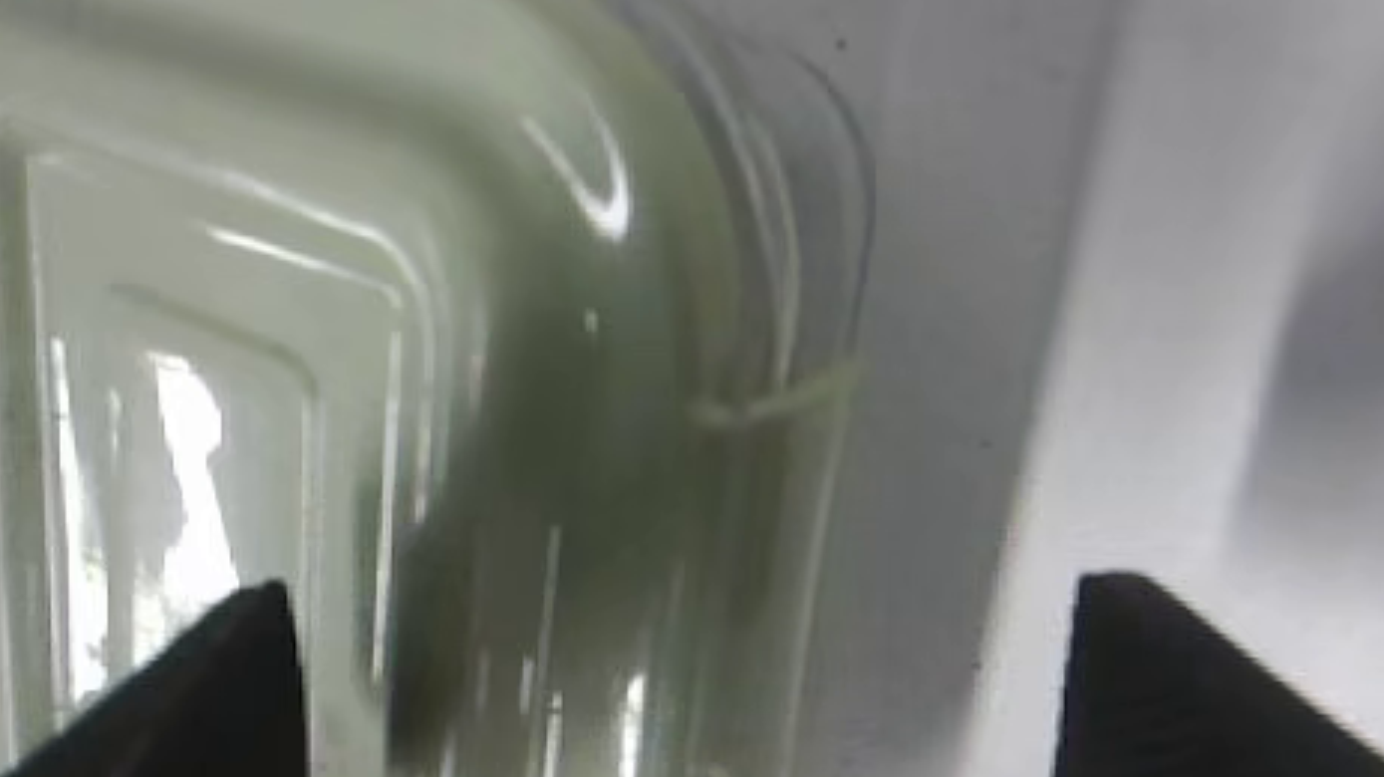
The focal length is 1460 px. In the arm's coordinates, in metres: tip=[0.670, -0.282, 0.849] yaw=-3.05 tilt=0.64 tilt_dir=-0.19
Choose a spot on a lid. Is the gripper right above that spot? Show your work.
Lid: pixel (300, 461)
Going straight down, the gripper lands at: (677, 680)
Gap right in the image: about -0.034 m
Gap up in the image: about 0.015 m
Image right, in the arm's axes = (cos(yaw), sin(yaw)) = (cos(-3.05), sin(-3.05)) = (-0.996, -0.091)
Image up, in the arm's axes = (-sin(yaw), cos(yaw)) = (0.091, -0.996)
Move = gap right * image right + gap up * image up = -0.034 * (-0.996, -0.091) + 0.015 * (0.091, -0.996) = (0.035, -0.012) m
Target = tip + move = (0.670, -0.282) + (0.035, -0.012) = (0.705, -0.294) m
Distance to move = sqrt(0.035^2 + (-0.012)^2) = 0.037 m
Lined up (within 0.02 m)? 0.037 >= 0.02, so no
